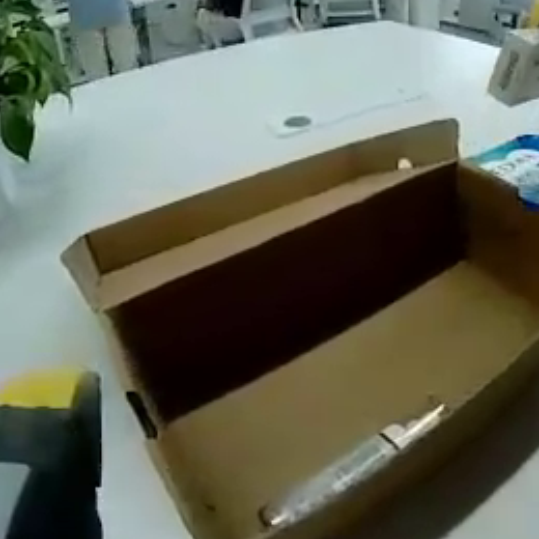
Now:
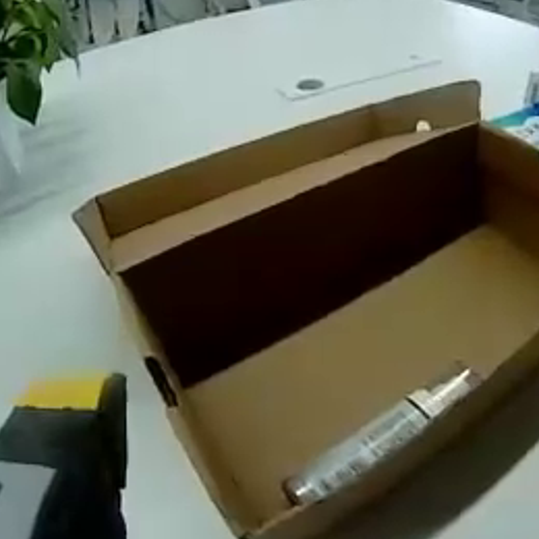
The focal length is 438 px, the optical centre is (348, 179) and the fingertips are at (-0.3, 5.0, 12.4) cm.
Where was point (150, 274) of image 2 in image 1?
[135, 312]
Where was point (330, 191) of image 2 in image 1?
[313, 230]
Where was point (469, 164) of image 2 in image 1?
[449, 201]
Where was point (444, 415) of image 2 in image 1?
[415, 448]
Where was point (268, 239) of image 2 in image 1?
[252, 277]
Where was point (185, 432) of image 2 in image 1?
[163, 463]
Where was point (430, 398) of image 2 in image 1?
[403, 433]
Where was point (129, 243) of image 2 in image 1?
[117, 280]
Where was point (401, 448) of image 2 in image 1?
[370, 479]
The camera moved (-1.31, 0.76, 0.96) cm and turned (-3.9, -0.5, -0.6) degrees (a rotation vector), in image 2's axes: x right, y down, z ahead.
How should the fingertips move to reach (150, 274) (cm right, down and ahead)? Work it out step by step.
In image 1: (135, 312)
Lens distortion: too large to triangulate
Depth by eye ≈ 21.7 cm
Right of the camera ≈ -10.8 cm
Down from the camera ≈ 5.1 cm
Offset = (right, down, depth) − fingertips = (-10.8, 5.1, 21.7) − (-0.3, 5.0, 12.4) = (-10.5, 0.1, 9.3) cm
Between the fingers? no
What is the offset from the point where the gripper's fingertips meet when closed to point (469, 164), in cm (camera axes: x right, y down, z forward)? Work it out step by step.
In image 1: (449, 201)
Lens distortion: too large to triangulate
Depth by eye ≈ 35.0 cm
Right of the camera ≈ 9.9 cm
Down from the camera ≈ -1.2 cm
Offset = (right, down, depth) − fingertips = (9.9, -1.2, 35.0) − (-0.3, 5.0, 12.4) = (10.2, -6.2, 22.6) cm
Between the fingers? no
